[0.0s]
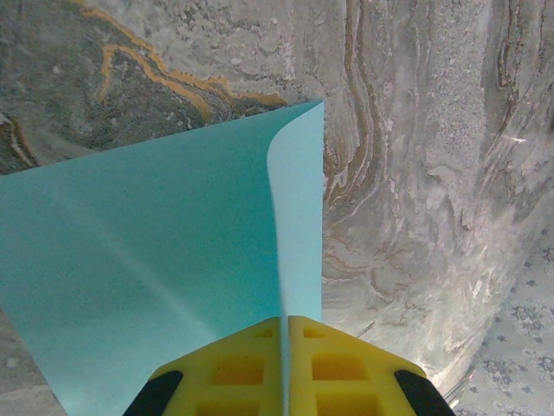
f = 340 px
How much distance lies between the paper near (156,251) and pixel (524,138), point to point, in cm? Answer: 30.6 cm.
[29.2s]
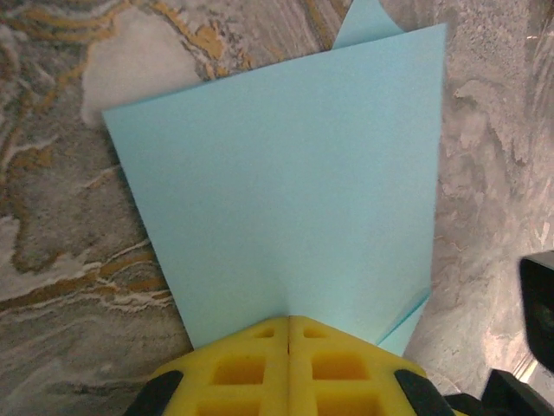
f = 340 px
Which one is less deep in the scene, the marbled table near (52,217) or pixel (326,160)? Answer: The marbled table near (52,217).
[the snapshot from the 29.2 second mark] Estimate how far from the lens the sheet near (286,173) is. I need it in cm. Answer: 7.8 cm.
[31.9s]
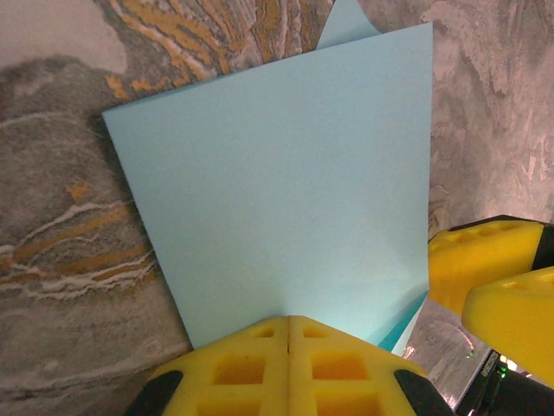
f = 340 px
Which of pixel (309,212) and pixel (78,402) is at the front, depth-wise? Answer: Pixel (78,402).
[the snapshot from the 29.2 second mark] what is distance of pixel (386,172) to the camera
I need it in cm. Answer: 10.6 cm.
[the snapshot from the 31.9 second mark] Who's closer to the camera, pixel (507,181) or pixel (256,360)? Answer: Pixel (256,360).
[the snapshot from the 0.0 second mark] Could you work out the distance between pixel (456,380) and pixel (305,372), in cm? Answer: 61.0 cm.
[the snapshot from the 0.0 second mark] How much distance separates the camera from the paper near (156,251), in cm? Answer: 8.9 cm.
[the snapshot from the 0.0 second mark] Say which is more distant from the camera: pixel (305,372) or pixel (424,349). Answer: Pixel (424,349).
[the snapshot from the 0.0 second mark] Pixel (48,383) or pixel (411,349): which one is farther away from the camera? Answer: Pixel (411,349).
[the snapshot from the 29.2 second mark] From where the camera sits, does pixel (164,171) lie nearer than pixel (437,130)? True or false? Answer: True.
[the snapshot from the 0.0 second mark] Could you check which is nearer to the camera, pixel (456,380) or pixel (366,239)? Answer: Pixel (366,239).
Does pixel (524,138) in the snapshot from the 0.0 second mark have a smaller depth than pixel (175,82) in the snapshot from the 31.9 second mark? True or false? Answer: False.
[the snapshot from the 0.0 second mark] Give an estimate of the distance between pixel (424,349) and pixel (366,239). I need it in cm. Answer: 22.7 cm.
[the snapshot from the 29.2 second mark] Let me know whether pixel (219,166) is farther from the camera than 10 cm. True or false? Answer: False.
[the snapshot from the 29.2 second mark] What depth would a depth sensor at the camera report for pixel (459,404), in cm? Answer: 13.1 cm.
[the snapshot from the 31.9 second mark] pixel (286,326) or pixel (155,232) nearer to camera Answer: Pixel (155,232).
